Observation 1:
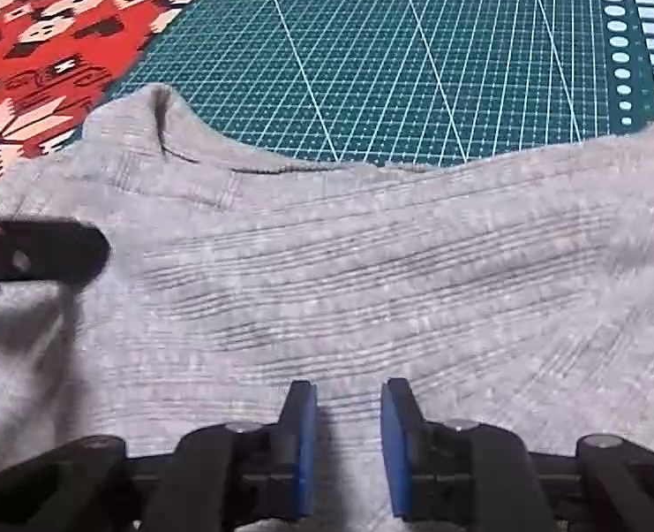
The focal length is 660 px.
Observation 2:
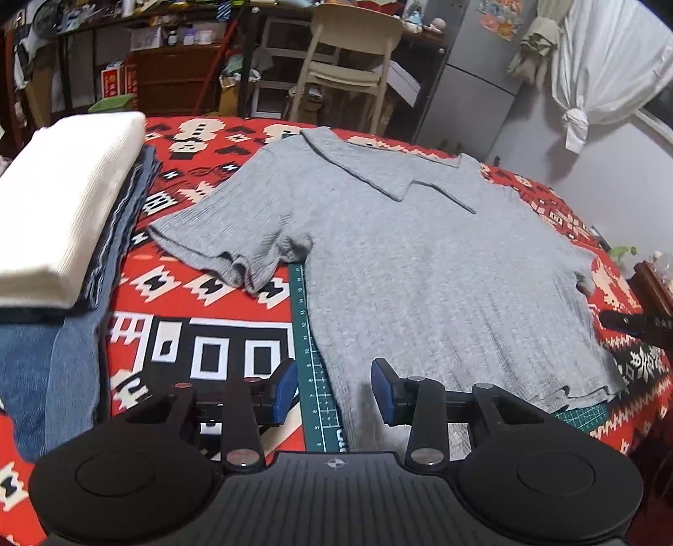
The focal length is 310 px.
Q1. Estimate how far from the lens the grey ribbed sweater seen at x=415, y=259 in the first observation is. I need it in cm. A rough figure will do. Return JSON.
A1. {"estimate_cm": 18}

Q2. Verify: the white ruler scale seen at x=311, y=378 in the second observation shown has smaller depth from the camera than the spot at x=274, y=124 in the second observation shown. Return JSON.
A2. {"estimate": true}

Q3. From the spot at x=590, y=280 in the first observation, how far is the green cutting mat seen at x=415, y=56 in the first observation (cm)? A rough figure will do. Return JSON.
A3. {"estimate_cm": 17}

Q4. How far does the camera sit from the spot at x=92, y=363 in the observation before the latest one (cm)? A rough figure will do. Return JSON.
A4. {"estimate_cm": 20}

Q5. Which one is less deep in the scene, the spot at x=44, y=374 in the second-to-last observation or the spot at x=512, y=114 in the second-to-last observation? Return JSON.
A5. {"estimate": "spot at x=44, y=374 in the second-to-last observation"}

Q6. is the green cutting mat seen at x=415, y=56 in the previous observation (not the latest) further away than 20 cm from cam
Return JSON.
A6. {"estimate": true}

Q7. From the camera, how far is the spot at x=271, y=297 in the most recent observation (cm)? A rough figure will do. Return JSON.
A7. {"estimate_cm": 22}

